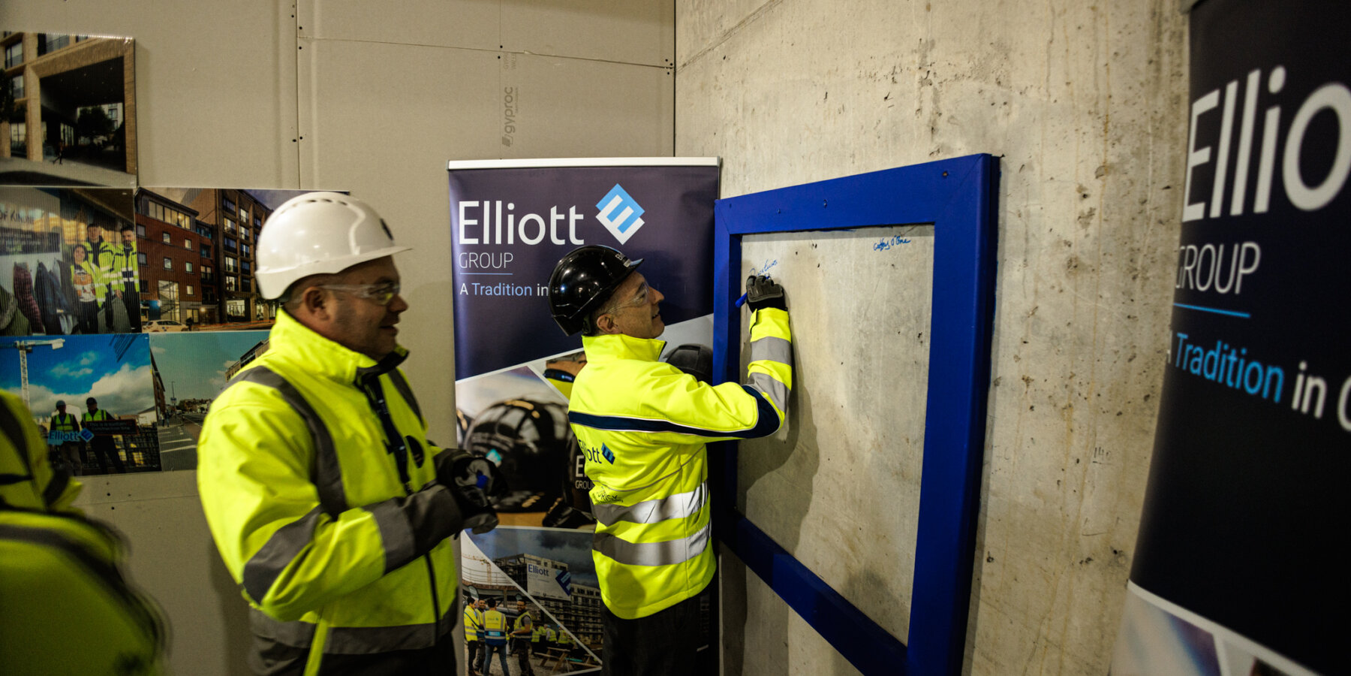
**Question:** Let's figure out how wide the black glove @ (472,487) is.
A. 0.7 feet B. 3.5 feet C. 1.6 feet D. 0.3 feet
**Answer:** D

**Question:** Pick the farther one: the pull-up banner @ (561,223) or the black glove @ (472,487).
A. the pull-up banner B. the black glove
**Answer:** A

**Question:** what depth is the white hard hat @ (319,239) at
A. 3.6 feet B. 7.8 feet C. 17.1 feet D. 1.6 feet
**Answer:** A

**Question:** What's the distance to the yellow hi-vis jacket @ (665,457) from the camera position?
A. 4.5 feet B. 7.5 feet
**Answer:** A

